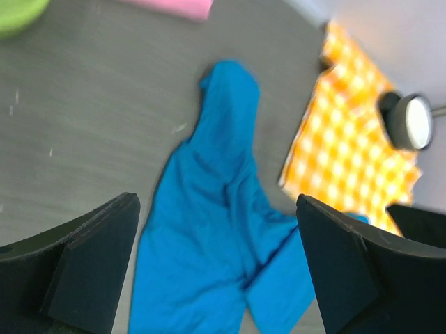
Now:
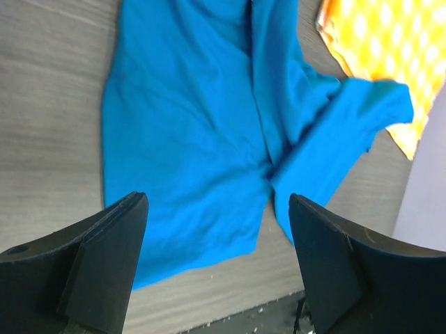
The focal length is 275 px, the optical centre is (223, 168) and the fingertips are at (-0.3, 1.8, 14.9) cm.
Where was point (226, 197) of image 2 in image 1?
[211, 301]
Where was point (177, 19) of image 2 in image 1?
[184, 194]
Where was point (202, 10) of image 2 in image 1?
[198, 189]
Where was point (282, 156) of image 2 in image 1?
[255, 273]
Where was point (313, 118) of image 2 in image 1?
[278, 245]
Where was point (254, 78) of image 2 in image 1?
[232, 222]
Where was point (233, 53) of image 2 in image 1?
[217, 208]
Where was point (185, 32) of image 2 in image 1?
[188, 200]
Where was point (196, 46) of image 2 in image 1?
[193, 207]
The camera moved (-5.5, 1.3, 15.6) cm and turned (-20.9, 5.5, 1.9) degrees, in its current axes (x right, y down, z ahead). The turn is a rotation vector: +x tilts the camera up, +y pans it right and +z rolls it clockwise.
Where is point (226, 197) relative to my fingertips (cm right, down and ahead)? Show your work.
Same point in image 1: (211, 301)
Lens distortion: small
Corrected for the turn = (211, 301) rotated by (20.9, -5.5, -1.9) degrees = (189, 193)
Disparity in x = 189 − 226 = -37 px
Pixels from centre = 189 − 223 = -34 px
Depth = (focal length × move right − pixels from centre × move ahead) / disparity = (275 × (-5.5) − (-34) × 15.6) / (-37) = (-1512.5 − (-530.4)) / (-37) = -982.1 / (-37) = 26.5 cm
Right of the camera = (x − centre x) × depth / focal length = (226 − 223) × 26.5 / 275 = 0.3 cm
Down from the camera = (y − centre y) × depth / focal length = (197 − 168) × 26.5 / 275 = 2.8 cm
From the fingertips = (right, down, depth) − fingertips = (0.3, 2.8, 26.5) − (-0.3, 1.8, 14.9) = (0.6, 1.0, 11.6) cm
Between the fingers? no
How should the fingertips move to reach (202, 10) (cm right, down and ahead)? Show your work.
Same point in image 1: (198, 189)
Lens distortion: small
Corrected for the turn = (198, 189) rotated by (20.9, -5.5, -1.9) degrees = (168, 87)
Disparity in y = 87 − 10 = 77 px
Pixels from centre = 87 − 168 = -81 px
Depth = (focal length × move down − pixels from centre × move ahead) / disparity = (275 × 1.3 − (-81) × 15.6) / 77 = (357.5 − (-1263.6)) / 77 = 1621.1 / 77 = 21.1 cm
Right of the camera = (x − centre x) × depth / focal length = (202 − 223) × 21.1 / 275 = -1.6 cm
Down from the camera = (y − centre y) × depth / focal length = (10 − 168) × 21.1 / 275 = -12.1 cm
From the fingertips = (right, down, depth) − fingertips = (-1.6, -12.1, 21.1) − (-0.3, 1.8, 14.9) = (-1.3, -13.9, 6.2) cm
Between the fingers? no
